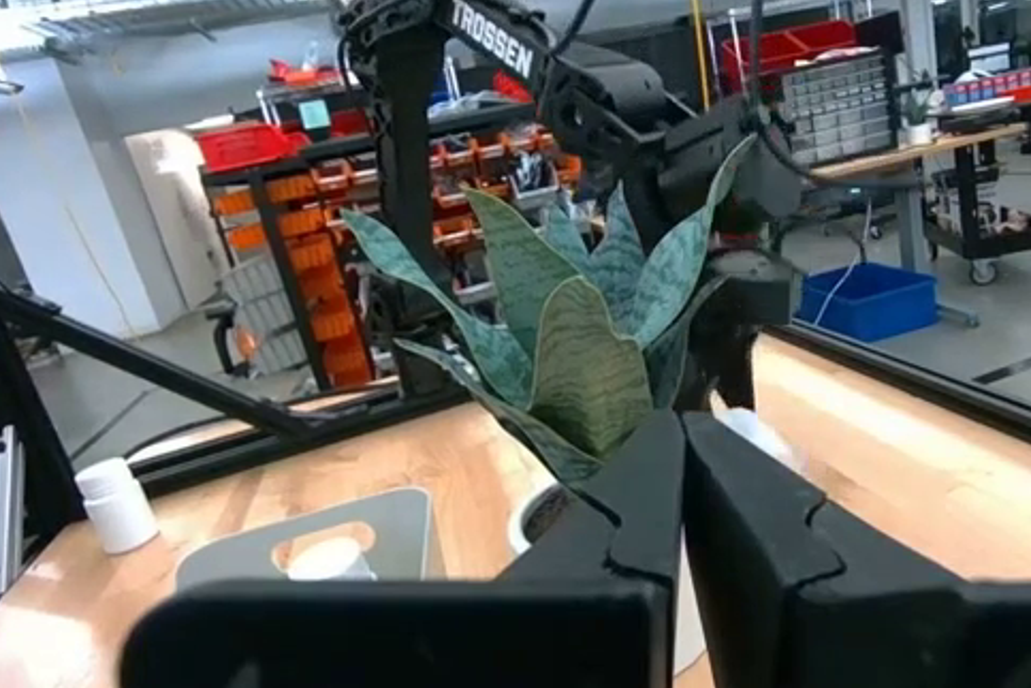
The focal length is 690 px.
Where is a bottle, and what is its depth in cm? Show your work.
Location: (118, 507)
Endpoints: (95, 464), (136, 546)
Apparent size = sqrt((136 - 95)**2 + (546 - 464)**2) = 92 px
True size ~ 7.6 cm
Distance from the camera = focal length * true size / apparent size = 690 * 7.6 / 92 = 57.0 cm
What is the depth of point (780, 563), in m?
0.061
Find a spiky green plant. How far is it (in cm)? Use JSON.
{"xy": [577, 362], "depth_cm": 25.9}
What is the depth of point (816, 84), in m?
2.576
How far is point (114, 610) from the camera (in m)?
0.488
